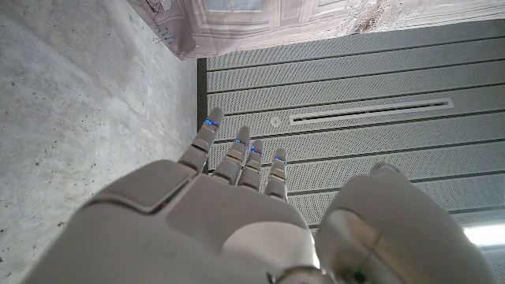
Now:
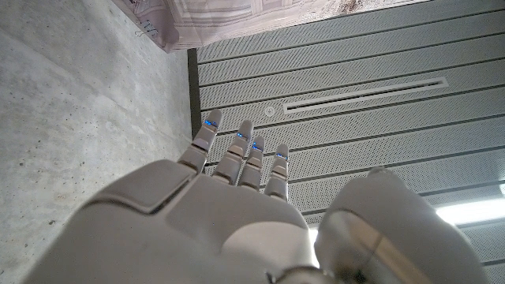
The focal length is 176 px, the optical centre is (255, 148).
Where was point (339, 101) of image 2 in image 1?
[345, 115]
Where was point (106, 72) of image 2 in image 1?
[122, 75]
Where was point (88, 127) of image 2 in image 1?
[102, 129]
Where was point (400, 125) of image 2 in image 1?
[405, 143]
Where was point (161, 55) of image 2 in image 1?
[173, 61]
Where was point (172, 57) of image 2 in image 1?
[183, 64]
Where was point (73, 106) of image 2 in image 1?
[90, 108]
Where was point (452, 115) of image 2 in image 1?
[458, 136]
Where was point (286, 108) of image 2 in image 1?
[292, 119]
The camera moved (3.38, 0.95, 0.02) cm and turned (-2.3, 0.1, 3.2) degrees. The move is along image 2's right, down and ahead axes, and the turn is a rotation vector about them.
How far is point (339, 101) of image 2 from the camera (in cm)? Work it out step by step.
Match in image 1: (345, 115)
Lens distortion: small
With the camera's turn undone = (345, 115) rotated by (2.3, -0.1, -3.2) degrees = (343, 103)
Shift in x = 343 - 339 = 4 px, too small to triangulate
Depth by eye: about 132.8 cm
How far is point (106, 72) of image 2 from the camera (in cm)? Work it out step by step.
Match in image 1: (122, 75)
Lens distortion: small, but non-square pixels can throw off triangulation
Depth by eye: about 61.2 cm
